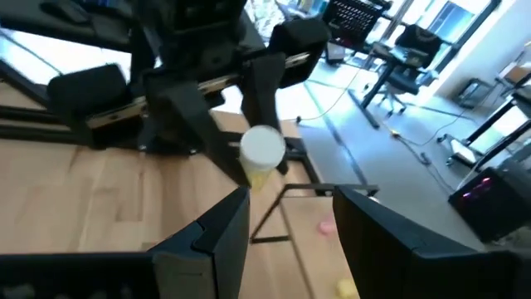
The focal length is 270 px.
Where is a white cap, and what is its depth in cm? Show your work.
Position in the image: (262, 144)
Edges: (240, 147), (284, 147)
Size in pixels = 284 - 240 = 44 px
True size ≈ 2.7 cm
Distance from the camera = focal length * true size / size in pixels = 270 * 2.7 / 44 = 16.6 cm
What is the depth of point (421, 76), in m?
3.497
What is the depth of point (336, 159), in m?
2.333
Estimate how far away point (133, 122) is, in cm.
17.3
